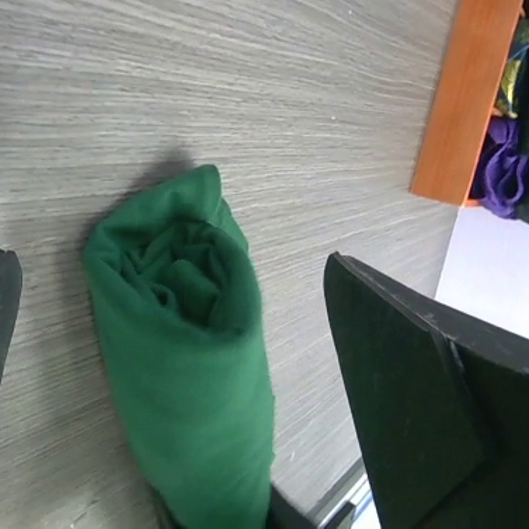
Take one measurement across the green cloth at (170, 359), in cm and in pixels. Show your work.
Actual size ~ 6.1 cm
Edge pixels: (108, 374), (263, 339)
Apparent size = sqrt((263 - 108)**2 + (374 - 339)**2) = 159 px
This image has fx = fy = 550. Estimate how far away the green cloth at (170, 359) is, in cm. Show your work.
Distance = focal length * actual size / apparent size = 550 * 6.1 / 159 = 21.1 cm
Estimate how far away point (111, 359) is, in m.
0.209
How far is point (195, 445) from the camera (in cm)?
20.5
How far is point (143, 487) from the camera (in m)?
0.288
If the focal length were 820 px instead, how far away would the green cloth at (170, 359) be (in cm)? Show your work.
Distance = focal length * actual size / apparent size = 820 * 6.1 / 159 = 31.5 cm
